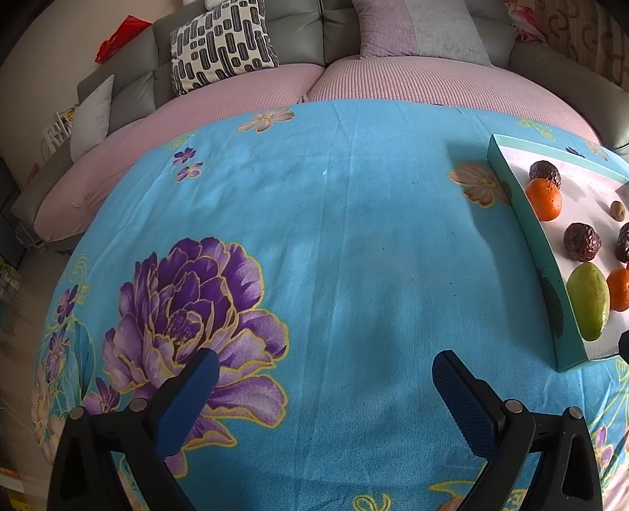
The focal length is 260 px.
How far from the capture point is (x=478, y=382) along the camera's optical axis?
0.228 ft

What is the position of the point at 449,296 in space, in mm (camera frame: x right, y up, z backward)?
(83, -25, -142)

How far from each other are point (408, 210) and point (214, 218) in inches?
6.79

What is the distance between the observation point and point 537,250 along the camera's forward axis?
5.30 inches

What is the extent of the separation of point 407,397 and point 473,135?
0.30m

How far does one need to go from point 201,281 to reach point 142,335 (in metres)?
0.07

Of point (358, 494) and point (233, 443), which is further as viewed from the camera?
point (233, 443)

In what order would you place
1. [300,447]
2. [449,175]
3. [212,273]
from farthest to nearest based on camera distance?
[449,175] → [212,273] → [300,447]

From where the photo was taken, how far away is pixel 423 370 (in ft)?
0.39

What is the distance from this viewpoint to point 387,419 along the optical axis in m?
0.11

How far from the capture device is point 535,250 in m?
0.14

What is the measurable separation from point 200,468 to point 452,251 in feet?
0.71

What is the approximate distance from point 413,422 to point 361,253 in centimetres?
11.2

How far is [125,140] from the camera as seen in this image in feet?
1.92

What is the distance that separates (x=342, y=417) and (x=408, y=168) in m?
0.21

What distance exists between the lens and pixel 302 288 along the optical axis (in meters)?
0.17

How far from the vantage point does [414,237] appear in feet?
0.57

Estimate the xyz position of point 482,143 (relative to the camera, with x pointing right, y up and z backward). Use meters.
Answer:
(0.196, 0.138, -0.237)

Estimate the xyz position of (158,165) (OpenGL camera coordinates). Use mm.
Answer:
(-246, 146, -335)

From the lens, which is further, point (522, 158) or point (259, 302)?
point (522, 158)

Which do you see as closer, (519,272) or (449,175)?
(519,272)

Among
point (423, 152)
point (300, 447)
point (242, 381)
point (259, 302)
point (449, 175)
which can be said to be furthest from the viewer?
point (423, 152)

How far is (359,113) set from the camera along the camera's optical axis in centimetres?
30.6
